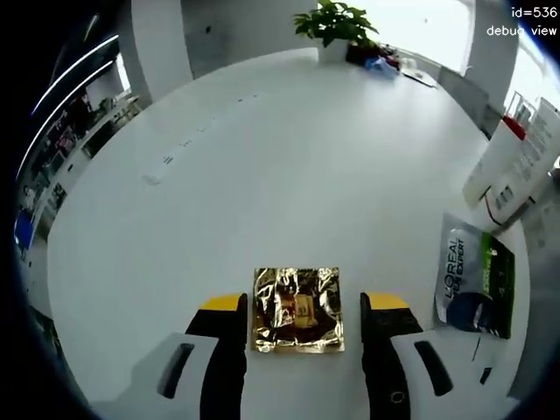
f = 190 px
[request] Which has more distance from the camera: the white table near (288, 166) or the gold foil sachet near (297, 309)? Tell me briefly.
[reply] It's the white table.
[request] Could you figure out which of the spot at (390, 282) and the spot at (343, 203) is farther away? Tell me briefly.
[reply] The spot at (343, 203) is the farther one.
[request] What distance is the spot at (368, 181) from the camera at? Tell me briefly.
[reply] Estimated at 18.2 centimetres.
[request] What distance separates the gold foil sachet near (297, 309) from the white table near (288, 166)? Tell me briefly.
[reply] 14.1 centimetres or so.
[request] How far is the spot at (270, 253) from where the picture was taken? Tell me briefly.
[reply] The depth is 14.2 centimetres.
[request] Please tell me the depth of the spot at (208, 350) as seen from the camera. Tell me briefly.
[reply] I'd estimate 5.3 centimetres.
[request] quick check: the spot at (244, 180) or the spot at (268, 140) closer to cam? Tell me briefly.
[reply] The spot at (244, 180) is closest.
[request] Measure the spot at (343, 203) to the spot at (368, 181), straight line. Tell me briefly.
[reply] It comes to 4.3 centimetres.
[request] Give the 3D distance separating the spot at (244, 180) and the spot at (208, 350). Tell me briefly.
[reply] Straight line: 16.2 centimetres.
